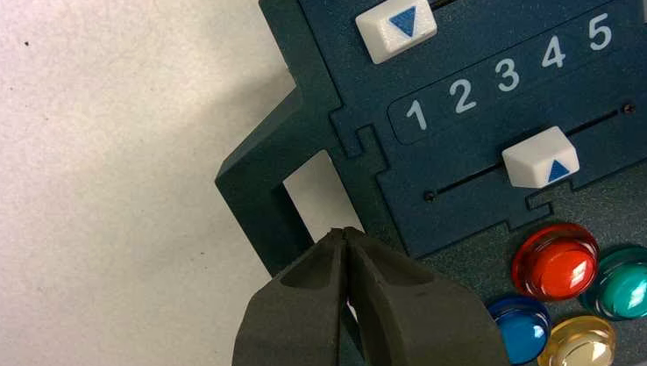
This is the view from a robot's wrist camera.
How far back from the lens is point 368,59?
A) 2.1 inches B) 4.4 inches
B
How far does point 459,8 lie from the point of view of this shot?
A) 8.1 inches B) 4.3 inches
B
How far from the camera would you say point 416,282 is?
A) 5.7 inches B) 3.5 inches
B
What's the depth to point 464,335?
A) 6.1 inches B) 13.4 inches C) 2.8 inches
C
I'm checking: point 479,127 further than 11 inches from the camera?
A) No B) Yes
A
